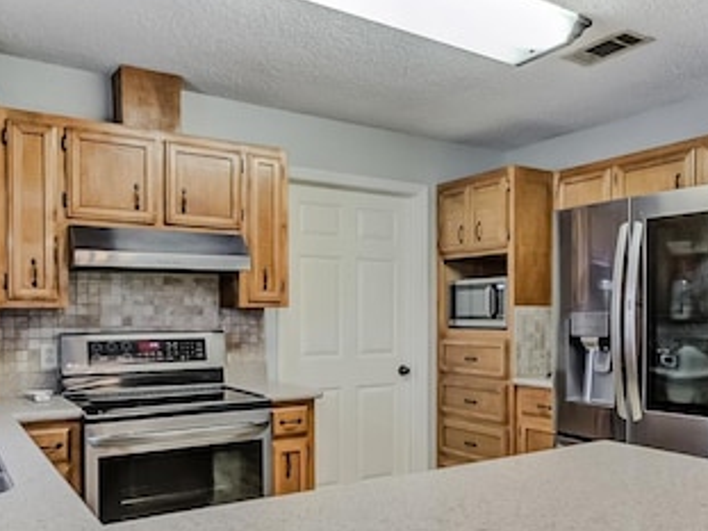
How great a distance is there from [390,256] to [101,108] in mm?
1893

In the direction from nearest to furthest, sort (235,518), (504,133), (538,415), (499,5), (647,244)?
(235,518), (499,5), (647,244), (538,415), (504,133)

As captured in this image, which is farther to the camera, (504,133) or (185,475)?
(504,133)

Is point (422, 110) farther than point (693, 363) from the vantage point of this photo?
Yes

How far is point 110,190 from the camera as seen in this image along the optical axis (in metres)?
3.27

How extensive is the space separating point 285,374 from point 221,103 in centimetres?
154

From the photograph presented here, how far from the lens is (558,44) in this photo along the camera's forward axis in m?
2.82

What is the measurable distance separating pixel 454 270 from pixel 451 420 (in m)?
0.99

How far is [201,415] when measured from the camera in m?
3.00

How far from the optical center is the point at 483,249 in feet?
13.8

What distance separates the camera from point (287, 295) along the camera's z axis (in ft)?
12.3

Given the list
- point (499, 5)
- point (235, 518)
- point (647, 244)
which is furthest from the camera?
point (647, 244)

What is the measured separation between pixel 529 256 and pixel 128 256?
2235 mm

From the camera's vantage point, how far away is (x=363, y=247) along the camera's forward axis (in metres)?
4.38

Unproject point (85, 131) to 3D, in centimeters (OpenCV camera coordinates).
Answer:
(-120, -59, 323)

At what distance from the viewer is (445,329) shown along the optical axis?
14.7 feet

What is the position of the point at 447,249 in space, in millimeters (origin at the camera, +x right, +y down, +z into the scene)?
(616, -95, 4494)

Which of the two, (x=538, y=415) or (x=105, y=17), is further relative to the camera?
(x=538, y=415)

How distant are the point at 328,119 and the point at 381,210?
66cm

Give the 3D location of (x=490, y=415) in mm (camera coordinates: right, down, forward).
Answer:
(828, 909, 4074)

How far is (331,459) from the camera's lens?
4.13 metres

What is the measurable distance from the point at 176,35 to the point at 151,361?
1.55m

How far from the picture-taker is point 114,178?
129 inches
